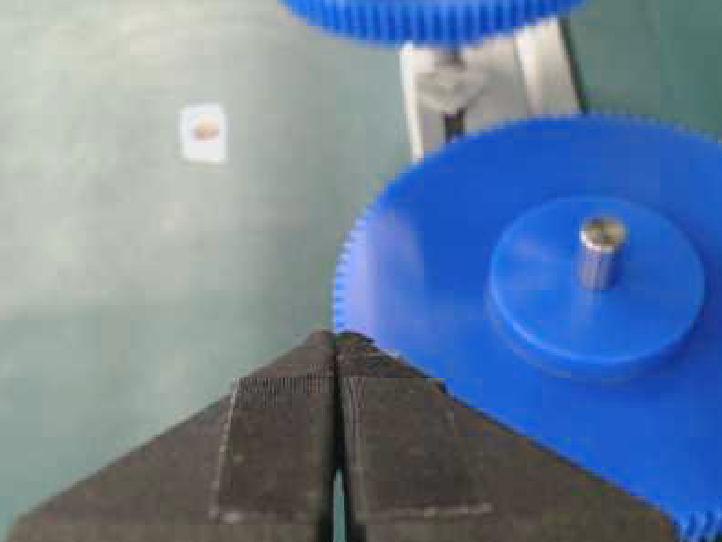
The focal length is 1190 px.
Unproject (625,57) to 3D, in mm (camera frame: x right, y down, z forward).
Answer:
(107, -86, 490)

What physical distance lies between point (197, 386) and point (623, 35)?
0.233m

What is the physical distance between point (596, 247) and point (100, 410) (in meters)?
0.171

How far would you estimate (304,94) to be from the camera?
485mm

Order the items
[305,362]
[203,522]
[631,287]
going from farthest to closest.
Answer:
1. [631,287]
2. [305,362]
3. [203,522]

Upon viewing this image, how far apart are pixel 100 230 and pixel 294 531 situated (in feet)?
1.205

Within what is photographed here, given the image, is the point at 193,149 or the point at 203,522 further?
the point at 193,149

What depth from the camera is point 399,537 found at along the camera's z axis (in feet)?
0.305

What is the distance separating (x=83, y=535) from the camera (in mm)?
88

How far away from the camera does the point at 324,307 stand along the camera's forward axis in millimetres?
416

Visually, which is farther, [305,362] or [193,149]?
[193,149]

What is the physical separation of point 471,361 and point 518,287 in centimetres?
2.8

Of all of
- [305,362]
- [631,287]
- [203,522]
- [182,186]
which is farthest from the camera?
[182,186]

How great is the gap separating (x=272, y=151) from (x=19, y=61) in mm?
127

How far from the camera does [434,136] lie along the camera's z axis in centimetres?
45.7

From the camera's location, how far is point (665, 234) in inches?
14.62

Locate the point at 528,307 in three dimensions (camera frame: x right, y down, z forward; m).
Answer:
(0.050, 0.011, 0.361)

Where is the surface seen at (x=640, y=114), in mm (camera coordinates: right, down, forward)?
(108, -60, 468)

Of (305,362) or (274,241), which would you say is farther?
(274,241)

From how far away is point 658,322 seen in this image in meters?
0.352

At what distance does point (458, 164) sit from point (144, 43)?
0.567ft

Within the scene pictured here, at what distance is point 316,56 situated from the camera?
500 millimetres

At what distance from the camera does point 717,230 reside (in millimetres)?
385
